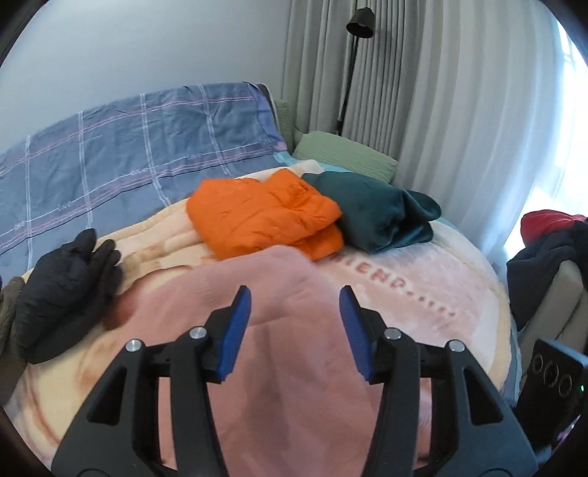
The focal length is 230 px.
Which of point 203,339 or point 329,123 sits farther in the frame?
point 329,123

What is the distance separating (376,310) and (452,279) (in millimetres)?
206

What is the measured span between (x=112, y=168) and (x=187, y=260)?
0.65 metres

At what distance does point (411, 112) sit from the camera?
870 mm

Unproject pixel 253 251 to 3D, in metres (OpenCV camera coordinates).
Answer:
(-0.060, 0.025, 0.329)

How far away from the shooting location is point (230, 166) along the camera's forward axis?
946 millimetres

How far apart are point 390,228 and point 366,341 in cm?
38.1

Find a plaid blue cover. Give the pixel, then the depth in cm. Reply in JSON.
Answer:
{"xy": [128, 153], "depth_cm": 69.8}

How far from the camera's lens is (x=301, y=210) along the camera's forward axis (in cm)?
40.5

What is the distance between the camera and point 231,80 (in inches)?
42.44

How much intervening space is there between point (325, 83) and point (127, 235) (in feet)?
4.16

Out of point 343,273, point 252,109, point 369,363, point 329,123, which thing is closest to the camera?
point 369,363

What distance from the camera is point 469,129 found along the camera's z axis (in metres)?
0.71

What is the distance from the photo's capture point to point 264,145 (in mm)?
1060

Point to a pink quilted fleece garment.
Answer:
[279,330]

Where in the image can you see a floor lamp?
(362, 23)

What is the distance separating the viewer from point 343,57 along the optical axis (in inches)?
39.45

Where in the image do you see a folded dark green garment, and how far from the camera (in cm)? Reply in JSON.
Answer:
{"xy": [374, 216], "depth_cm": 38.7}

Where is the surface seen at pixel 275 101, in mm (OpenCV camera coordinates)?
(-115, -797, 1193)

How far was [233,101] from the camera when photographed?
983mm

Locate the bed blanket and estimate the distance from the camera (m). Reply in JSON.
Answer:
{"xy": [422, 279], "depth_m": 0.376}

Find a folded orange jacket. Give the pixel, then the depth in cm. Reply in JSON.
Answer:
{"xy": [264, 221], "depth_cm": 35.6}

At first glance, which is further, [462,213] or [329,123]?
[329,123]
